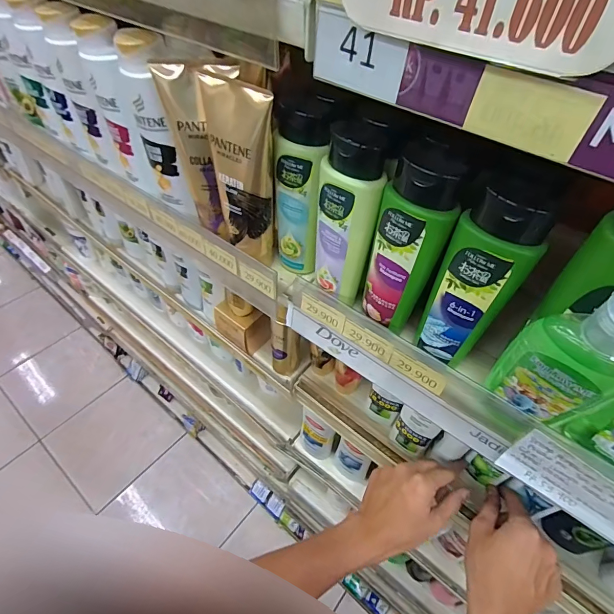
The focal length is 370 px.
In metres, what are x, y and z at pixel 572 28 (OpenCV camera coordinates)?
(0.101, -0.105, 0.141)

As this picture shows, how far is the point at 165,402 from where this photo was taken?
57.60 inches

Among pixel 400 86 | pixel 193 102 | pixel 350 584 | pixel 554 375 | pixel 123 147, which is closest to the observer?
pixel 400 86

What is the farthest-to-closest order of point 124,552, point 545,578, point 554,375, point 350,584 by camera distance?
1. point 124,552
2. point 350,584
3. point 545,578
4. point 554,375

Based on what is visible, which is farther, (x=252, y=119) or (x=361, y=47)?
(x=252, y=119)

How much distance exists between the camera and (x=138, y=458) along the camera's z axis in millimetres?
1545

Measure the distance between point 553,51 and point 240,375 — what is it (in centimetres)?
78.9

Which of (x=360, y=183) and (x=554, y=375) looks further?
(x=360, y=183)

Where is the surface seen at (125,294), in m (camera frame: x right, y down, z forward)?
(-0.535, -0.037, 1.095)

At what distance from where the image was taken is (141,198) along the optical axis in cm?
46.1

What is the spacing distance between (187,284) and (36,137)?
0.34 meters

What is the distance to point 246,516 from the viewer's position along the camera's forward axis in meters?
1.40

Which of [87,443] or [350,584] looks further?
[87,443]

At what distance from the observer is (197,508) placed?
1.44 metres

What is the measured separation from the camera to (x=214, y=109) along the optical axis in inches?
12.37

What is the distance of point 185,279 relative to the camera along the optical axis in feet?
1.99

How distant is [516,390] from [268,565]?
1.013 feet

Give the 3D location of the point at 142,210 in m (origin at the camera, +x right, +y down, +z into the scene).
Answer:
(-0.208, -0.122, 0.470)

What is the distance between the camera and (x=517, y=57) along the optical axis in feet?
0.51

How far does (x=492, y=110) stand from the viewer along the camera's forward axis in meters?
0.18

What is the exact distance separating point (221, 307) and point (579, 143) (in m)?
0.48

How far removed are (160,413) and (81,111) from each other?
1.42m

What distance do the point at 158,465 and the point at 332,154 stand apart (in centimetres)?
159.5
